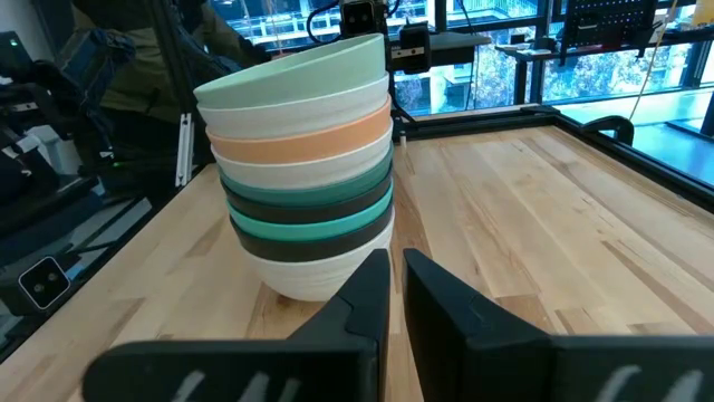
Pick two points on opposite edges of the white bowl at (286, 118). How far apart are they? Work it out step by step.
Physical size: about 12.8 cm
Edges: (207, 126), (386, 96)
Size in pixels = sqrt((386 - 207)^2 + (126 - 96)^2) = 181 px
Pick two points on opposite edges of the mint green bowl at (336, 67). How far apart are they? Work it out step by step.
Physical size: about 13.1 cm
Edges: (198, 104), (384, 54)
Size in pixels = sqrt((384 - 198)^2 + (104 - 54)^2) = 193 px
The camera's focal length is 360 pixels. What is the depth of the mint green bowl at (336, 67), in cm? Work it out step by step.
Distance from the camera = focal length * physical size / size in pixels = 360 * 13.1 / 193 = 24.4 cm
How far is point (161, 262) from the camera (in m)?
0.443
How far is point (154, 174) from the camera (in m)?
0.799
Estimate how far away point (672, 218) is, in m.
0.406
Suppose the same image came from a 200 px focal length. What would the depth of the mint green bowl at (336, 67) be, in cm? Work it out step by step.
Distance from the camera = focal length * physical size / size in pixels = 200 * 13.1 / 193 = 13.6 cm
